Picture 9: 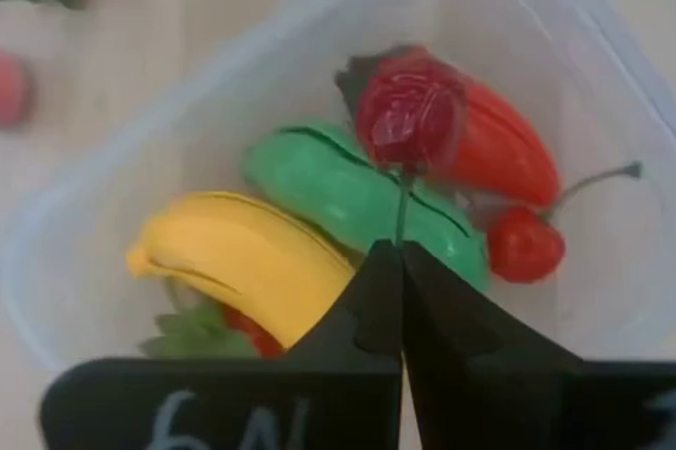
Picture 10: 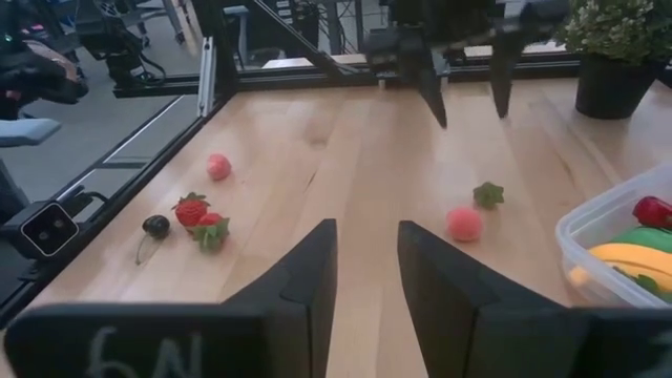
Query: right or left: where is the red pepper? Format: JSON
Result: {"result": "right"}
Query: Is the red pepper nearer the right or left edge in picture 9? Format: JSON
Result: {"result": "right"}
